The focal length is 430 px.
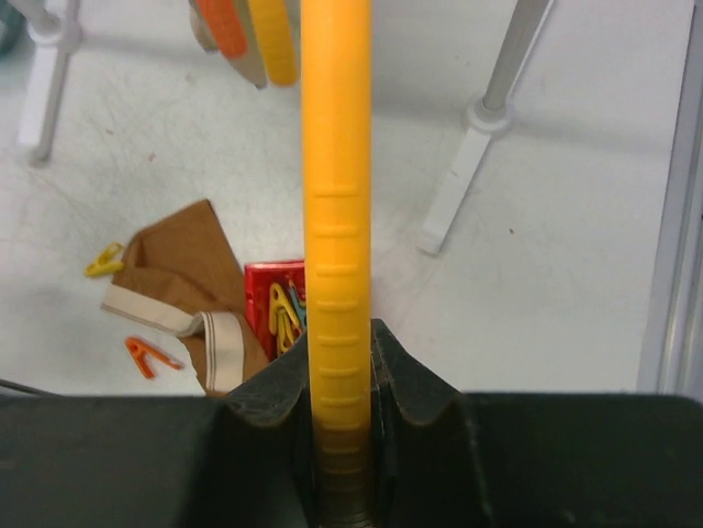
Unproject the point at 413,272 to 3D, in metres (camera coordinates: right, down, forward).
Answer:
(0.077, 0.012, 0.522)

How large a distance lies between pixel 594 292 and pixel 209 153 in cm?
50.5

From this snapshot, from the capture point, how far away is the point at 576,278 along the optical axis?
50.5 centimetres

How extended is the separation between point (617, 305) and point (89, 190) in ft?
2.220

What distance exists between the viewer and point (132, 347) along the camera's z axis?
0.530m

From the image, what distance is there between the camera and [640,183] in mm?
513

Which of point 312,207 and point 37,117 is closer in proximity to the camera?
point 312,207

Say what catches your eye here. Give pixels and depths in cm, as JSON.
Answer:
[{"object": "yellow clothespin", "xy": [104, 262], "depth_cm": 55.0}, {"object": "desk", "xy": [572, 253], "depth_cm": 50.9}, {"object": "orange clothespin", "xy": [136, 347], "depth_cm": 53.3}]

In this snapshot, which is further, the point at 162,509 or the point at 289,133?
the point at 289,133

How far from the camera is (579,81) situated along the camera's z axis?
21.04 inches

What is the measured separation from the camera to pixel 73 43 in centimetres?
58.9

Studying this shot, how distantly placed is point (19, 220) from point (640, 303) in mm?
790

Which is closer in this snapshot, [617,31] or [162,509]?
[162,509]

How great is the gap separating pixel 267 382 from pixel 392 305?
1.439 feet

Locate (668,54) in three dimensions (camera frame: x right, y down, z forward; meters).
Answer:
(0.395, -0.257, 0.530)

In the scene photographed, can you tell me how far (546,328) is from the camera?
50.1cm

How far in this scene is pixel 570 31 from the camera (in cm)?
54.4

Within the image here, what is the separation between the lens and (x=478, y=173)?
0.530 metres
